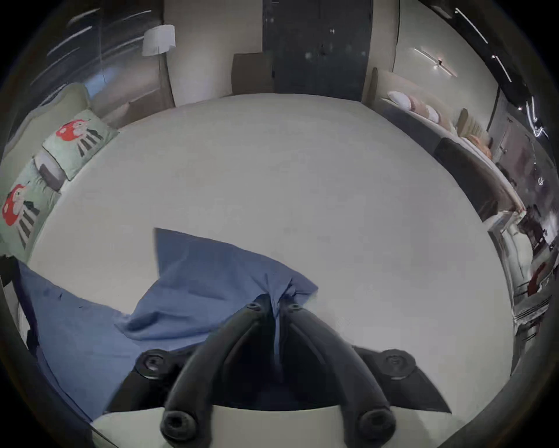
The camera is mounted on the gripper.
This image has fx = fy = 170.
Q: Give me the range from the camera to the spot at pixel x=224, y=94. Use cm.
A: 172.2 cm
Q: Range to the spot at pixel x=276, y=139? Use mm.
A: 299 mm
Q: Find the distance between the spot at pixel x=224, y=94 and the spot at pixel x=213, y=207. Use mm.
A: 2425 mm
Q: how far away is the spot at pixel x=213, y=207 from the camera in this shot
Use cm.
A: 18.6 cm
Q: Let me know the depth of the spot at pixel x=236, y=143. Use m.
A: 0.289 m
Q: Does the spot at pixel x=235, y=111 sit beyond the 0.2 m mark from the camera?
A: yes
